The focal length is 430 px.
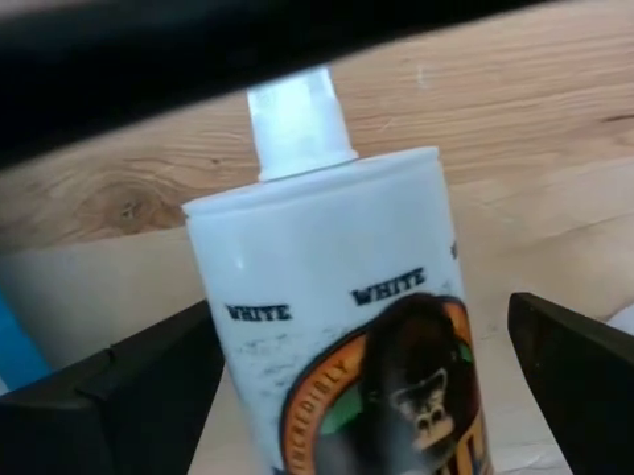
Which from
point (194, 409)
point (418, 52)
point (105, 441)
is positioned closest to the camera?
point (105, 441)

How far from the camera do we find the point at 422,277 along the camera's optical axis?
0.077m

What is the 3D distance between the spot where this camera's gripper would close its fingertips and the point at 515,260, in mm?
48

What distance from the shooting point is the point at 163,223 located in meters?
0.115

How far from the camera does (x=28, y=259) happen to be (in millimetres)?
115

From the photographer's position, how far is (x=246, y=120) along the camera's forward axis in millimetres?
111

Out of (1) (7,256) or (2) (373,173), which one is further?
(1) (7,256)

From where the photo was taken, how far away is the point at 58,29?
0.104 m

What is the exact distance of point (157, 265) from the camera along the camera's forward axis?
0.117 meters

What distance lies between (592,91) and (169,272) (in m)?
0.126

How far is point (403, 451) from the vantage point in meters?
0.078

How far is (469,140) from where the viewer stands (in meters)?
0.115

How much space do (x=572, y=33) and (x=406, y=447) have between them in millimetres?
111

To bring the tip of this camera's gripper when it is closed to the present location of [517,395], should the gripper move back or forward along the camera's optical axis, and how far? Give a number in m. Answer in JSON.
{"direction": "forward", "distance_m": 0.024}

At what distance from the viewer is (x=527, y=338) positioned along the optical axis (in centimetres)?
9.4

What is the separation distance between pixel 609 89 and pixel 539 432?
10.8 cm

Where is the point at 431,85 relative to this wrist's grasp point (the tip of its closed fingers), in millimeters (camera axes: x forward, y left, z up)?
(2, -15, 60)

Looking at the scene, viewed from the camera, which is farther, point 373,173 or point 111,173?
point 111,173

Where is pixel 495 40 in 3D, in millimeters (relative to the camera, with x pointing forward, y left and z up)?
(110, -47, 51)

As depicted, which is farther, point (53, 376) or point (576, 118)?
point (576, 118)

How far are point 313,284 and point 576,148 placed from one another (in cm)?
9.2

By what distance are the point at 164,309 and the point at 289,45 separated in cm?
7.8

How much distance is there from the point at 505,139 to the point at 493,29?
2.8 centimetres

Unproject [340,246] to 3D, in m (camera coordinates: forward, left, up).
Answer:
(0.072, -0.004, -0.001)

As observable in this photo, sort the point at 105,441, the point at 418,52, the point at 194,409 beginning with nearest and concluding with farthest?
the point at 105,441 < the point at 194,409 < the point at 418,52

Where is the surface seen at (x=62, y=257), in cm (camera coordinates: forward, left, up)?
(11.6, 6.7, -0.5)

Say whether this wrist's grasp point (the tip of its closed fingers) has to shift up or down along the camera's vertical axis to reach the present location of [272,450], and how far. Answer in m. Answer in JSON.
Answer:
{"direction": "down", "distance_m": 0.022}
